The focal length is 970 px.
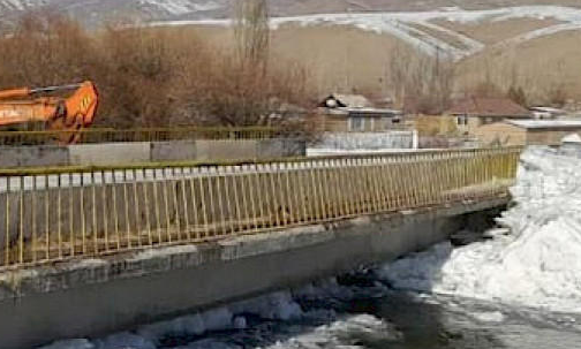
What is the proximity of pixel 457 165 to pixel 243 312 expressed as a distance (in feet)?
32.3

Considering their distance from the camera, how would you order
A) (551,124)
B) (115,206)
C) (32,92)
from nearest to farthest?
(115,206) < (32,92) < (551,124)

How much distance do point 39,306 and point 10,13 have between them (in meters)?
46.1

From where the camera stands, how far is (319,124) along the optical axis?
152ft

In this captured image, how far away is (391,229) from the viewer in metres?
20.0

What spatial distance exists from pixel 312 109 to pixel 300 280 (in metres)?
30.8

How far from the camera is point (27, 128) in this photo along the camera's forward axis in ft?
86.5

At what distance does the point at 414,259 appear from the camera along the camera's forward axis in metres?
20.9

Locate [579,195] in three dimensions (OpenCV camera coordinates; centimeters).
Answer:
(733, 54, 2542)

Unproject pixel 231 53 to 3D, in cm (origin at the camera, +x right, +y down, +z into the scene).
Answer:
(-308, -624, 5037)

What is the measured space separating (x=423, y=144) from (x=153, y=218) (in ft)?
98.2

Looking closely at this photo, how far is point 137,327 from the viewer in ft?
44.2

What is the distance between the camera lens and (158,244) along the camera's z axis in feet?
42.8

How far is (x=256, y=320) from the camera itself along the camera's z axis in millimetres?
15561

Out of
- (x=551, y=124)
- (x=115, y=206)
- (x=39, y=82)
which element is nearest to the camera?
(x=115, y=206)

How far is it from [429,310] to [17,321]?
848 centimetres

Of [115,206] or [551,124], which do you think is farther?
[551,124]

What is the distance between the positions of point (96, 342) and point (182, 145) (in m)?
15.6

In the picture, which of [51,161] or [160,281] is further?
[51,161]

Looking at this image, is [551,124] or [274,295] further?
[551,124]

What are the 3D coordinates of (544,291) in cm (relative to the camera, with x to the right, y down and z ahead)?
(475, 221, 1864)

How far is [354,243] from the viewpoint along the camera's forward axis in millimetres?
19755

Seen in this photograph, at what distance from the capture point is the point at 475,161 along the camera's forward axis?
25.3 meters
